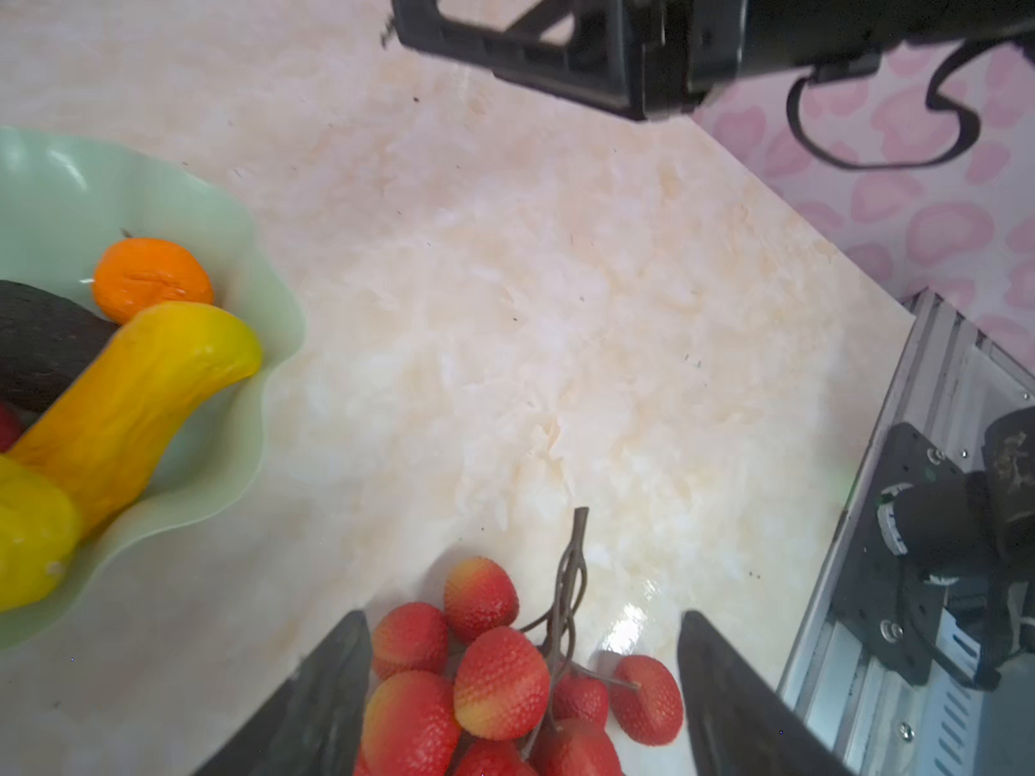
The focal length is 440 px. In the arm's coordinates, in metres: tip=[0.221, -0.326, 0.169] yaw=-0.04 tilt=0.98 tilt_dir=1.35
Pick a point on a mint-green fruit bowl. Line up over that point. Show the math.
Mint-green fruit bowl: at (266, 376)
Going straight down, the gripper lands at: (445, 637)
Gap right in the picture ≈ -0.093 m
Gap up in the picture ≈ 0.099 m
Picture right, in the arm's axes = (cos(yaw), sin(yaw)) = (cos(-0.04), sin(-0.04)) = (0.999, -0.040)
Picture up, in the arm's axes = (-sin(yaw), cos(yaw)) = (0.040, 0.999)
Move = gap right * picture right + gap up * picture up = -0.093 * (0.999, -0.040) + 0.099 * (0.040, 0.999) = (-0.089, 0.103) m
New position = tip + move = (0.221, -0.326) + (-0.089, 0.103) = (0.132, -0.223) m
Length of the move = sqrt((-0.089)^2 + 0.103^2) = 0.136 m
Lined up already (within 0.02 m)? 0.136 >= 0.02, so no
